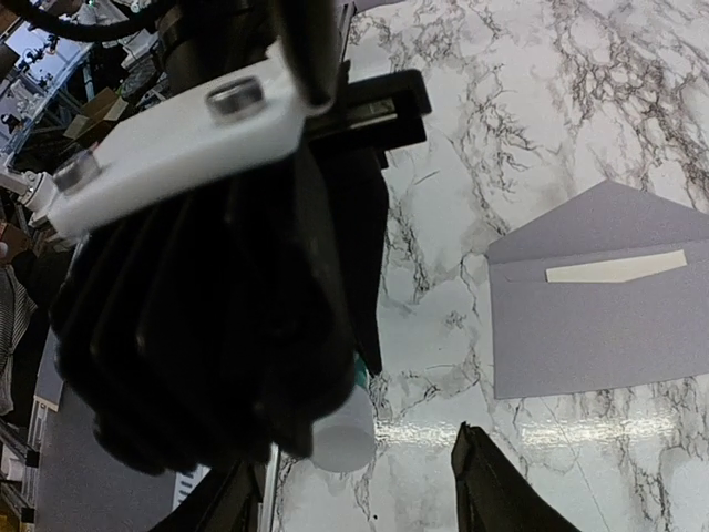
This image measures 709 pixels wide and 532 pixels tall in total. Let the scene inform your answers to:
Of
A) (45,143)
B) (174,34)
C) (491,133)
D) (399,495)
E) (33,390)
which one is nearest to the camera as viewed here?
(174,34)

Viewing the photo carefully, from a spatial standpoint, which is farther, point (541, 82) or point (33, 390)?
point (33, 390)

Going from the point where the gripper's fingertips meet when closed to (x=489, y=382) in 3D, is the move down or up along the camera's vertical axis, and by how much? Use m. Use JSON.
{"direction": "down", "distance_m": 0.038}

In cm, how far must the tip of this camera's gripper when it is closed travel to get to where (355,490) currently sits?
21.6

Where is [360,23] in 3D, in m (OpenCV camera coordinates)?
(0.026, -0.412, 0.569)

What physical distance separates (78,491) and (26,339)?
461 millimetres

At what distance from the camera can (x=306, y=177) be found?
0.05 metres

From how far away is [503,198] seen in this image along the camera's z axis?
0.33m

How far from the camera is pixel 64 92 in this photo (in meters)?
2.43

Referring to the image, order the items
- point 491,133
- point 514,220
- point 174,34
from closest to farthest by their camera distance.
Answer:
point 174,34 < point 514,220 < point 491,133

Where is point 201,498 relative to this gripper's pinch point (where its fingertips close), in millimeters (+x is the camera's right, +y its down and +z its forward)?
(-30, -5, -31)

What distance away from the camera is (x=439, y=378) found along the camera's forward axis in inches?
11.15

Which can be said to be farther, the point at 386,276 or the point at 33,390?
the point at 33,390

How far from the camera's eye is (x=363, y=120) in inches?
4.04

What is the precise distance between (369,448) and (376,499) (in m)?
0.21

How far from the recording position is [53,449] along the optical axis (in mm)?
441

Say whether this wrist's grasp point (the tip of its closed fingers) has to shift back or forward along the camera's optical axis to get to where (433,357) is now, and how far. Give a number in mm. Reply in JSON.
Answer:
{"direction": "forward", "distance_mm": 198}

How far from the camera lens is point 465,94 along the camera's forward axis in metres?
0.40

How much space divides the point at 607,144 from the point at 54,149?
3.62 meters

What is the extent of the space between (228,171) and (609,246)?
12.48 inches

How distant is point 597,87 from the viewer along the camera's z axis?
0.33 metres

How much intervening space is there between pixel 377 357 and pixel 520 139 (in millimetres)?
307

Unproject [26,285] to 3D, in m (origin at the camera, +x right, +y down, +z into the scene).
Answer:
(-0.796, 0.054, 0.722)

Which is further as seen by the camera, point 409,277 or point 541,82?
point 541,82

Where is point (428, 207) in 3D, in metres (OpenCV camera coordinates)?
(0.079, -0.053, 0.355)

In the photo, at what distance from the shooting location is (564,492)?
206 mm

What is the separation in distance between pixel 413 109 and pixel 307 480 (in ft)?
0.97
